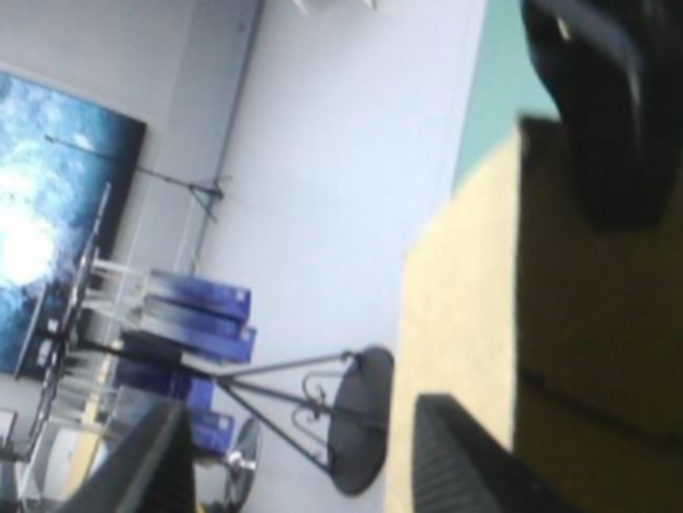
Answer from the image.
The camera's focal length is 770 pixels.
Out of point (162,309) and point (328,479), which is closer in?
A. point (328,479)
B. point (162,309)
B.
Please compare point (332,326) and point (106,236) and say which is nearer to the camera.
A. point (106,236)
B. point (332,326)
B.
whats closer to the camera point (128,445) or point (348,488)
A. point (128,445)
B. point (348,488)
A.
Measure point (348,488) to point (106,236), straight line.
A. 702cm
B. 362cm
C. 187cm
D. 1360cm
B.
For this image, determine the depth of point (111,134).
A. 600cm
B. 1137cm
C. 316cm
A.
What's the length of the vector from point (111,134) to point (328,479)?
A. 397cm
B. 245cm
A.
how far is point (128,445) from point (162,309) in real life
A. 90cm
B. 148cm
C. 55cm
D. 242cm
D.
